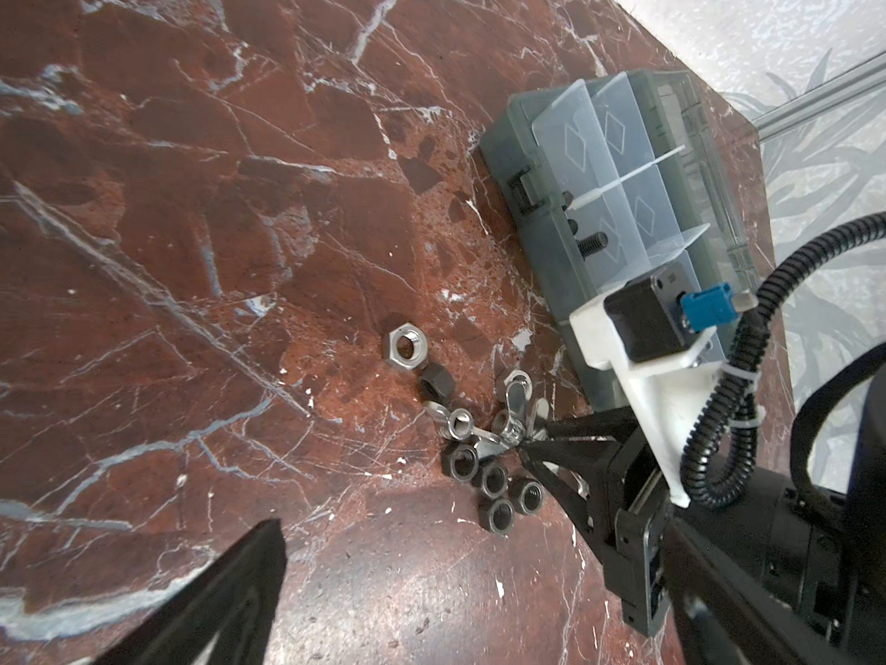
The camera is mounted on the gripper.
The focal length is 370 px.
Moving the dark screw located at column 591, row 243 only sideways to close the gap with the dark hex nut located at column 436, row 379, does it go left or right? Left.
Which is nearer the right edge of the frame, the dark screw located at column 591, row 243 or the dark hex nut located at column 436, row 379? The dark screw.
